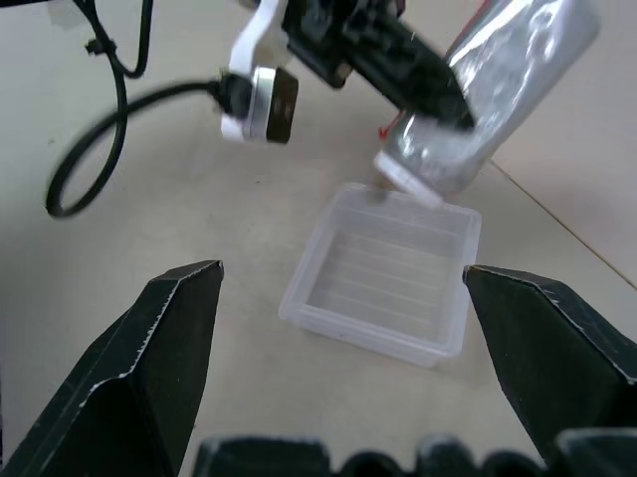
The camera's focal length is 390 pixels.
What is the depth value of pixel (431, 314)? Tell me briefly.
24.4 centimetres, roughly.
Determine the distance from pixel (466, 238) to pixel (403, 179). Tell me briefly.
About 9.9 centimetres apart.
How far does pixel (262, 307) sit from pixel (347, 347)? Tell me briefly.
Around 6.1 centimetres, point to point.
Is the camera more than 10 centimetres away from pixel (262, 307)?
yes
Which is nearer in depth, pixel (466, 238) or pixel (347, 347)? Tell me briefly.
Closer: pixel (347, 347)
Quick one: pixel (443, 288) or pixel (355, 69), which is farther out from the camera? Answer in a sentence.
That's pixel (443, 288).
